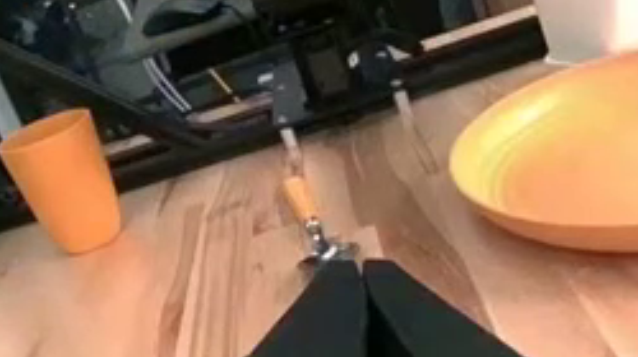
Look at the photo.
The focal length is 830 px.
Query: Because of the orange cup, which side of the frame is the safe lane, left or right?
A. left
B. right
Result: B. right
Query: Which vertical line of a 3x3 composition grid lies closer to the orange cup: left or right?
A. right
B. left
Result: B. left
